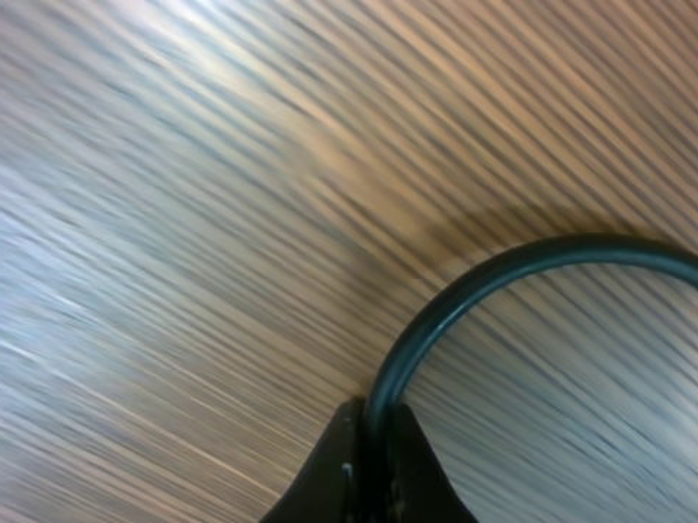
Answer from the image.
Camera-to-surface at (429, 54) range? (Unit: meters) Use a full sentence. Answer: Measured from the camera, the surface at (429, 54) is 0.082 meters away.
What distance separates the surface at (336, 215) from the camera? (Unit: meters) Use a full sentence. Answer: From the viewpoint of this photo, the surface at (336, 215) is 0.089 meters away.
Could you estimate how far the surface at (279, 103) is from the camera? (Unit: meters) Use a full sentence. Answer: The surface at (279, 103) is at a depth of 0.085 meters.
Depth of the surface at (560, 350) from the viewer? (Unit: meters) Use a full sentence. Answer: The distance between the lens and the surface at (560, 350) is 0.094 meters.
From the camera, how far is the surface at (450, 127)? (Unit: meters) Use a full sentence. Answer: Seen from the camera, the surface at (450, 127) lies at a depth of 0.085 meters.
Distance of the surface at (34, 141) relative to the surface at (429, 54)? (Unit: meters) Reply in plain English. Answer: Straight-line distance, the surface at (429, 54) to the surface at (34, 141): 0.072 meters.
